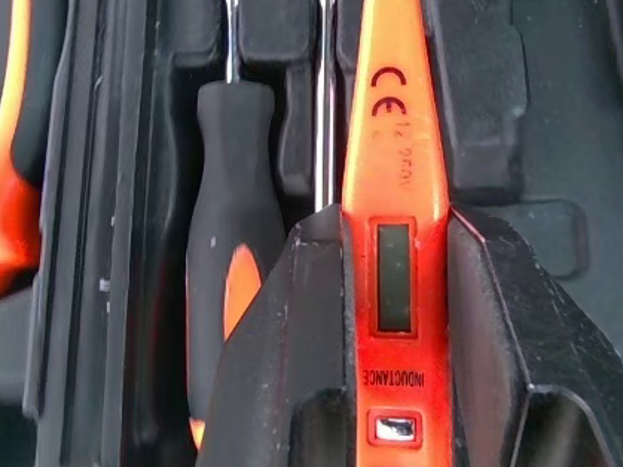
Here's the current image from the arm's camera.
From where the picture was taken, the screwdriver at (229, 222) is about 129 mm away.
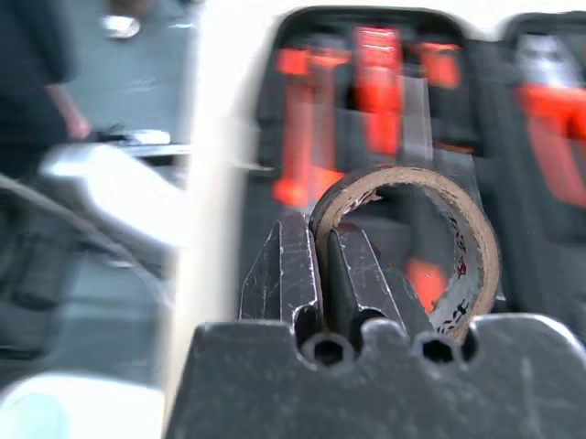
From where the picture was taken, pixel (179, 216) is about 215 mm away.
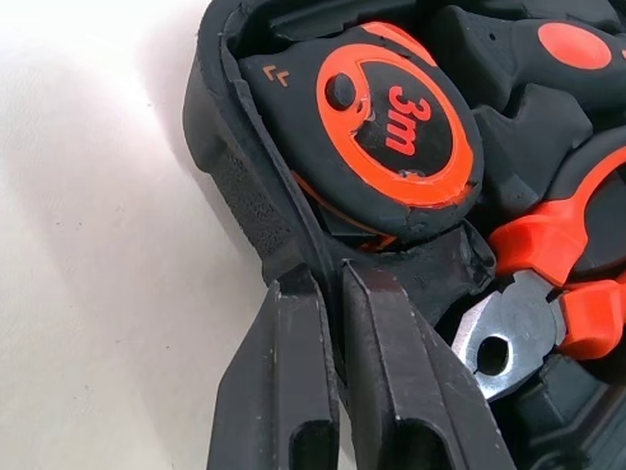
From where the picture was taken, pixel (493, 217) is about 137 mm away.
